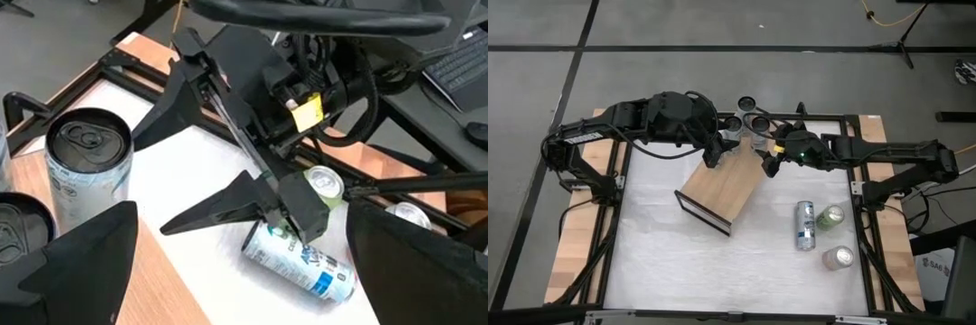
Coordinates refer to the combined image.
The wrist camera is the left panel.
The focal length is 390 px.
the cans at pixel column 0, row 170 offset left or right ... 13.9 centimeters to the left.
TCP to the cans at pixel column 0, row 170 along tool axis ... 12.5 centimeters.
